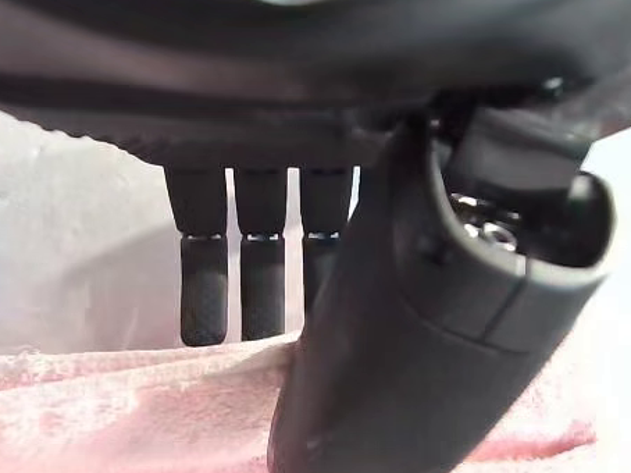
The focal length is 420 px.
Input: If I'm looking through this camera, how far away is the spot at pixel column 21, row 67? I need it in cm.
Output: The spot at pixel column 21, row 67 sits about 6.2 centimeters away.
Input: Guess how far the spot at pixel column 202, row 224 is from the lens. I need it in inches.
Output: Around 6.0 inches.
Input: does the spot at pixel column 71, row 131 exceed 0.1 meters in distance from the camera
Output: No.
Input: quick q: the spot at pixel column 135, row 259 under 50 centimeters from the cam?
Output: Yes.
